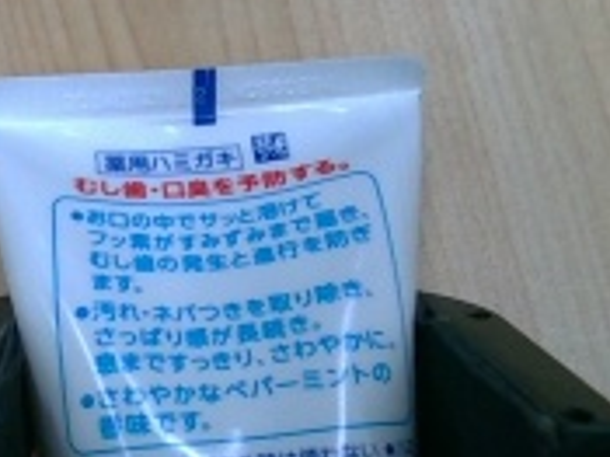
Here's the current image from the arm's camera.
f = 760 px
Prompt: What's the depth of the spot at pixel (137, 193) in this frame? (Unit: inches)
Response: 3.1 inches

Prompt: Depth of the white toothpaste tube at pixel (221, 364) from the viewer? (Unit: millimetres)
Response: 77 millimetres

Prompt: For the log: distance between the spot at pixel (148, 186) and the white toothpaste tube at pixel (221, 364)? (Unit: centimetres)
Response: 2.0 centimetres

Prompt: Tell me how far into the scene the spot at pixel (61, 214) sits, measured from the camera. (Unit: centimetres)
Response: 7.7 centimetres

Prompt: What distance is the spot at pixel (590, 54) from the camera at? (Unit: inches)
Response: 4.9 inches

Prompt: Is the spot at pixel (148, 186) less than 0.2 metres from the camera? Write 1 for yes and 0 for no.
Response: 1

